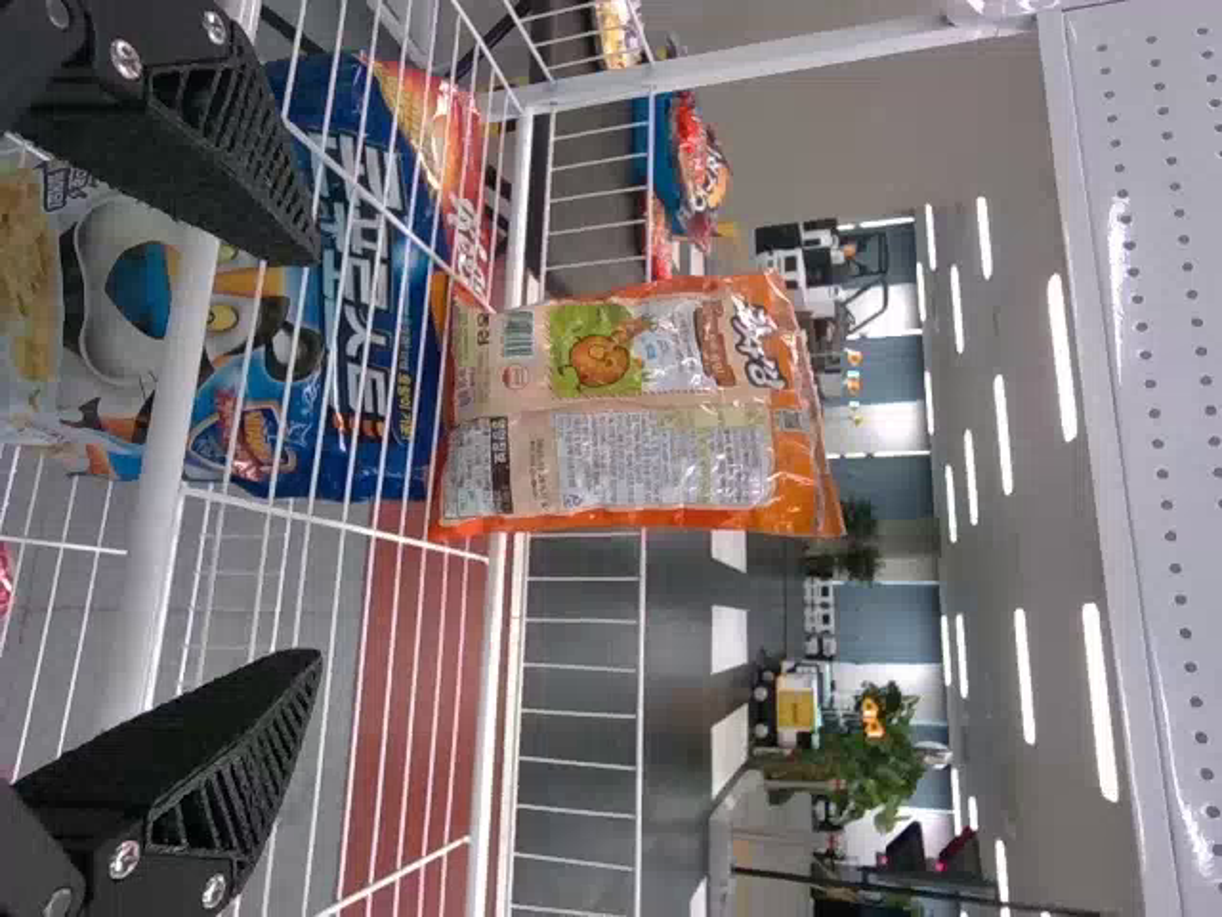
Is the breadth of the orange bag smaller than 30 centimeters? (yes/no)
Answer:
Yes.
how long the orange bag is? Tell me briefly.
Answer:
The maximum extent of the orange bag is roughly 20.4 centimeters.
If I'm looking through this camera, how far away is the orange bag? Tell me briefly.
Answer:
The orange bag is at a depth of 40.3 centimeters.
